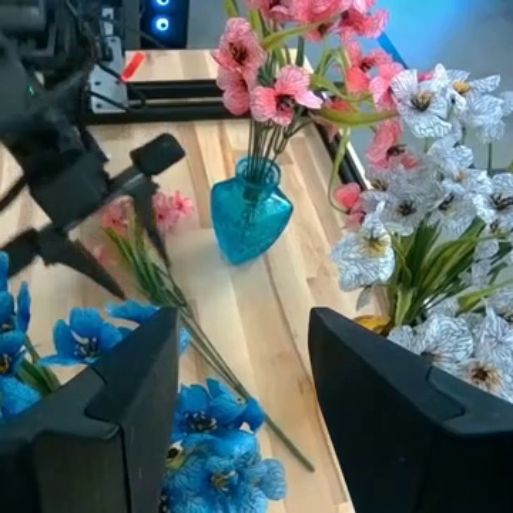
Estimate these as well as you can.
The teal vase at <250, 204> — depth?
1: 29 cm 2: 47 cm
2
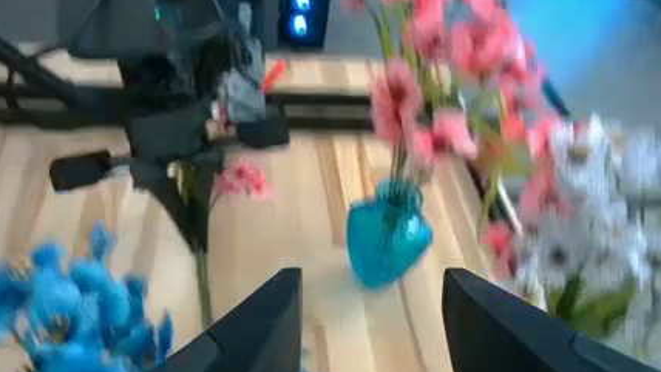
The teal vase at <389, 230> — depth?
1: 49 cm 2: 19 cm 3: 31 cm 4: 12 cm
1
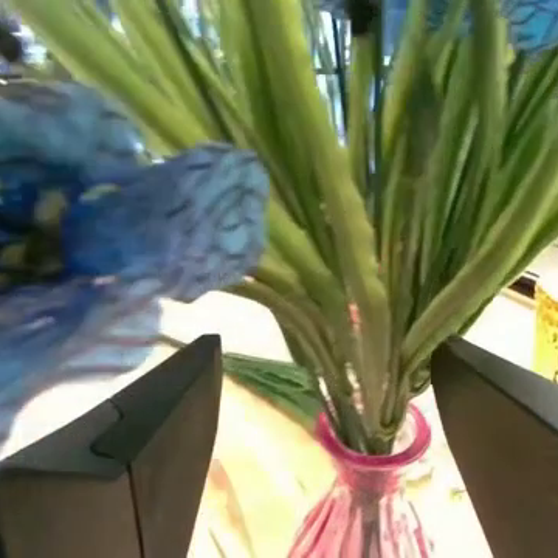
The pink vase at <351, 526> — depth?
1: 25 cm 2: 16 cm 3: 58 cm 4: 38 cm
2
